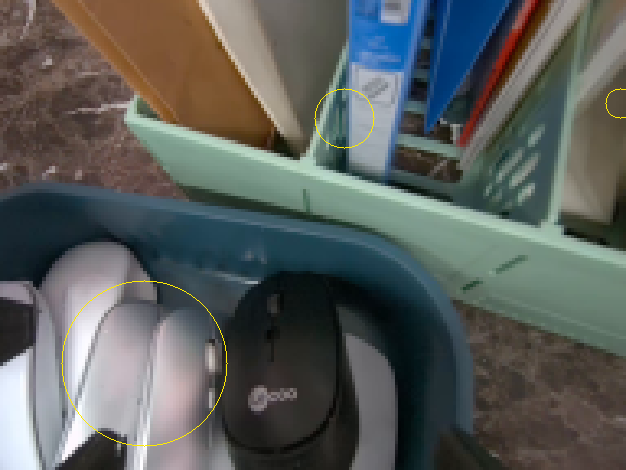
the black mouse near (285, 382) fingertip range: 3.8 centimeters
